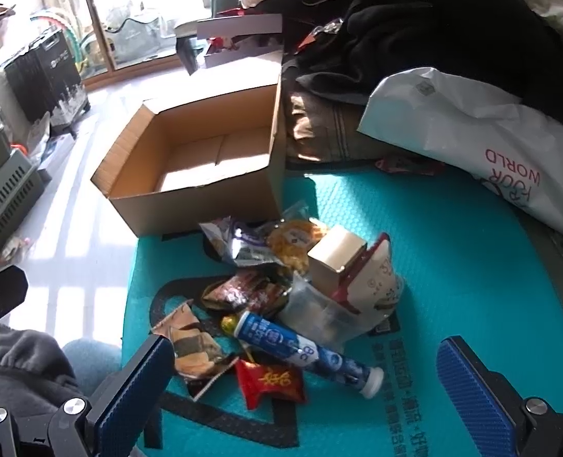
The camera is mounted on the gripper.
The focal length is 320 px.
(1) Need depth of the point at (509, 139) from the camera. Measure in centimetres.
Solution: 35.5cm
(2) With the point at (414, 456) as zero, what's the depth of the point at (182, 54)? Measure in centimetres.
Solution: 109.2cm
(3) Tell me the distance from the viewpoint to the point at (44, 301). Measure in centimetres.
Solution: 87.6cm
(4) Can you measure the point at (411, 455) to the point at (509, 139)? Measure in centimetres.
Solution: 42.2cm
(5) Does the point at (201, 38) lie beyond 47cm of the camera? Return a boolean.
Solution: True
